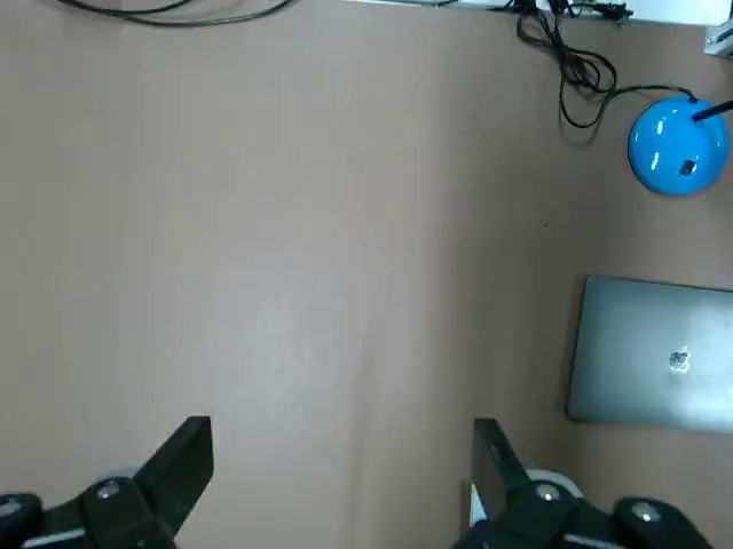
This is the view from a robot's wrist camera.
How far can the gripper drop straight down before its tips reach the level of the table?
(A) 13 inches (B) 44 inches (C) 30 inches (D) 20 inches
(D) 20 inches
